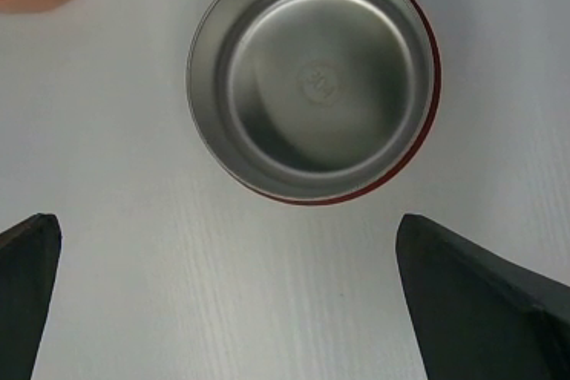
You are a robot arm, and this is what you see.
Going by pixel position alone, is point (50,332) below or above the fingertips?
Point (50,332) appears below the fingertips in the photo.
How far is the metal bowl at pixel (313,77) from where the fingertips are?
About 17.7 centimeters straight-line.
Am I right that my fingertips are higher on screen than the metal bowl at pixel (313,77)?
No.
